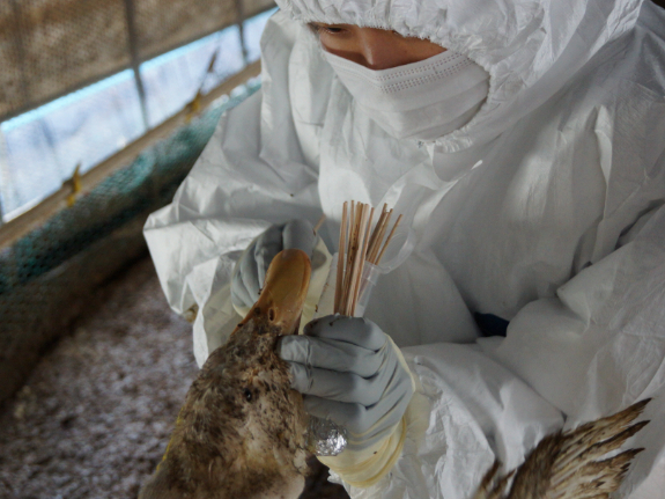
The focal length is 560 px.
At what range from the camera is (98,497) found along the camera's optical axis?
202 cm

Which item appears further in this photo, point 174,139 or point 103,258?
point 174,139

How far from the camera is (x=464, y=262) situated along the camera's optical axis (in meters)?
1.23

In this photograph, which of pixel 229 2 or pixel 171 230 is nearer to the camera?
pixel 171 230

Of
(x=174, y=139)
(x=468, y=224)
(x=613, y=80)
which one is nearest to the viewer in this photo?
(x=613, y=80)

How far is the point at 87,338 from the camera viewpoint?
2.76 m

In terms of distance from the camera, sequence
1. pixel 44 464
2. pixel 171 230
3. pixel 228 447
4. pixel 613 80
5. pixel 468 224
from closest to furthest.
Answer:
pixel 228 447 < pixel 613 80 < pixel 468 224 < pixel 171 230 < pixel 44 464

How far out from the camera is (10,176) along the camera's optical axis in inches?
108

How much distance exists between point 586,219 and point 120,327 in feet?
7.99

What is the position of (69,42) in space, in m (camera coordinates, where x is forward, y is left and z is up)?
(2.89, 1.36, 1.08)

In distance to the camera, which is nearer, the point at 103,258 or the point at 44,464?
the point at 44,464

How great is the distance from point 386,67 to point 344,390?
57 centimetres

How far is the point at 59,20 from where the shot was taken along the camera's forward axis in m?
2.78

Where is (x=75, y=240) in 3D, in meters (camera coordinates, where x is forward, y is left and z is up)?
(3.13, 1.45, 0.05)

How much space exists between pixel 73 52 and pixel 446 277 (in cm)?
260

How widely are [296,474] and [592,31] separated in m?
0.85

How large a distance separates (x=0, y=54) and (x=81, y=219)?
38.1 inches

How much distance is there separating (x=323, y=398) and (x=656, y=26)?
894 mm

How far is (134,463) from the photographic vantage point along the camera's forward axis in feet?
7.05

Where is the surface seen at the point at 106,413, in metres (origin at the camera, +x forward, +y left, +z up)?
(2.35, 0.96, -0.70)

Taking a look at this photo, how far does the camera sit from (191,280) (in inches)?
55.9

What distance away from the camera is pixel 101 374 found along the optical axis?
2.55 meters

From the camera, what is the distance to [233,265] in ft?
4.38
